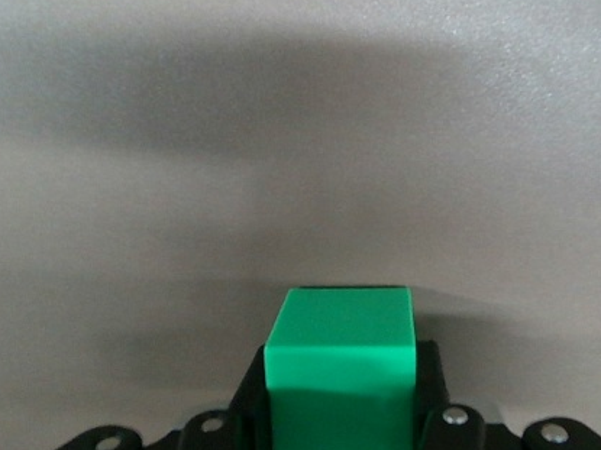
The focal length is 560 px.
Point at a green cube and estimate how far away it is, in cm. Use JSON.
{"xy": [341, 347], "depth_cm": 12.9}
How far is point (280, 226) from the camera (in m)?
0.155
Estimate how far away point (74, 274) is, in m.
0.158
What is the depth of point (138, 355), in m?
0.163
